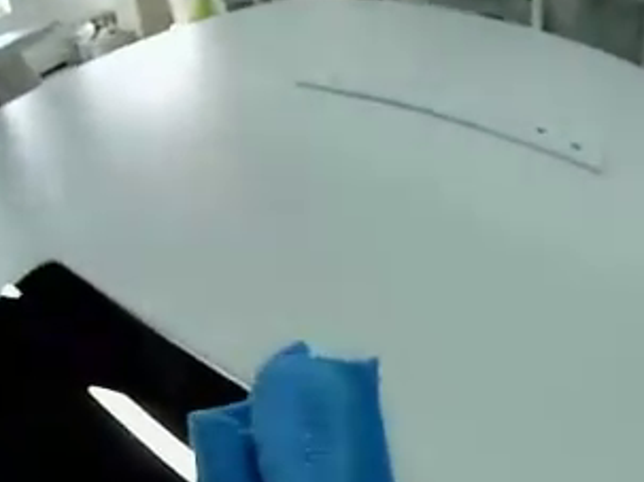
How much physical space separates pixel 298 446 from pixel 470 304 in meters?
0.119

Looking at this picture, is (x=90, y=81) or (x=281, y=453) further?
(x=90, y=81)

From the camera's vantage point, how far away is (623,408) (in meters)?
0.149

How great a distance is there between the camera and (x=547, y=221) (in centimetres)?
24.8

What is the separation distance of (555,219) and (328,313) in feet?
0.518

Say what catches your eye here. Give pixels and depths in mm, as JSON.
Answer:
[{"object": "folded blue cleaning cloth", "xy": [300, 461], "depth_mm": 104}, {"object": "big white table", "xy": [604, 313], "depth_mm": 191}]

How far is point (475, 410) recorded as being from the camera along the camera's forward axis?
0.506 feet

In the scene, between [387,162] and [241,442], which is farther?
[387,162]

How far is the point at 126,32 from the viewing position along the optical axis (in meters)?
4.017

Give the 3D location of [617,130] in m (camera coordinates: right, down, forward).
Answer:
(0.298, -0.126, 0.378)

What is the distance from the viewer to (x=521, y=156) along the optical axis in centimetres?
31.3

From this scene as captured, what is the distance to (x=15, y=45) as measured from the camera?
152.5 cm

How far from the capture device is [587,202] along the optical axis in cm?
26.7

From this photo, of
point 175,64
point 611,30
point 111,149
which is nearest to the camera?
point 111,149

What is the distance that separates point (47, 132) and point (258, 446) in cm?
44.5

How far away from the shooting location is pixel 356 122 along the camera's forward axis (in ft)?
1.158

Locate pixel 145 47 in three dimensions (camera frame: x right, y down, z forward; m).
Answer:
(-0.287, -0.342, 0.675)

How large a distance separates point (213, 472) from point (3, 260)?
0.735 ft
